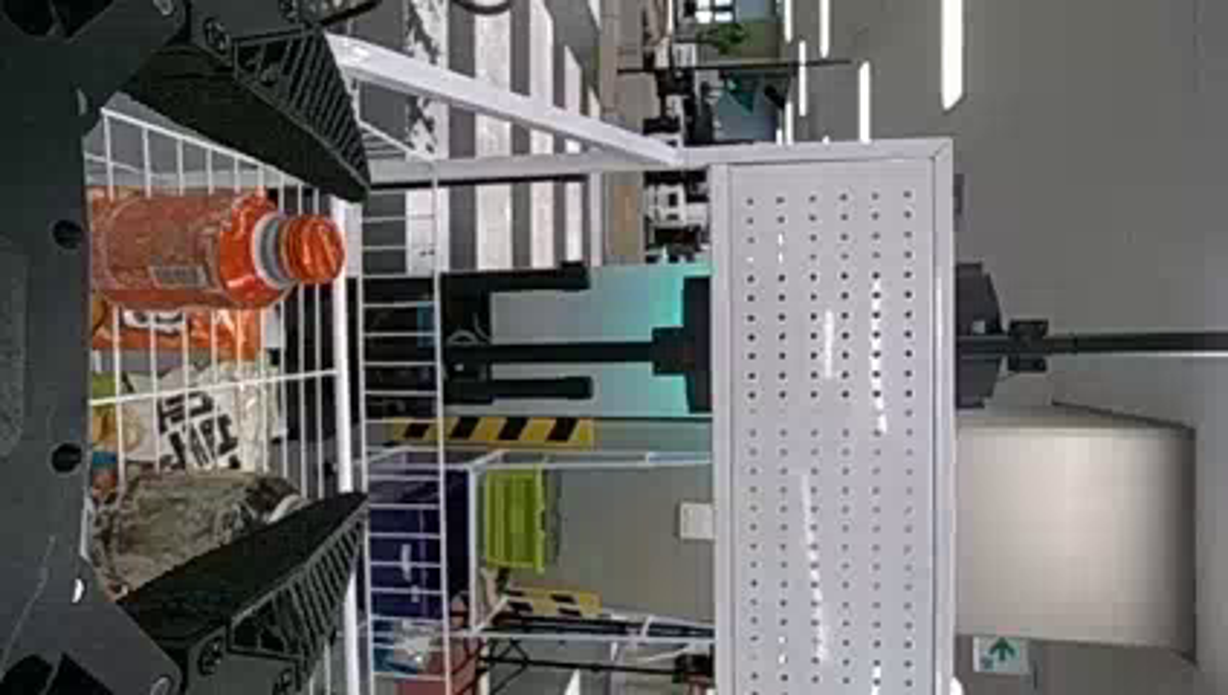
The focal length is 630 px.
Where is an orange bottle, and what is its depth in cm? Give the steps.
Pixel: (209, 253)
Opposite edges: (217, 195), (217, 305)
Apparent size = 305 - 195 = 110 px
Actual size ≈ 6.0 cm
Depth = focal length · actual size / apparent size = 630 · 6.0 / 110 = 34.4 cm
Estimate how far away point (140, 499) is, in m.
0.340
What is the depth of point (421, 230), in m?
2.302
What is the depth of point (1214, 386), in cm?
184.1
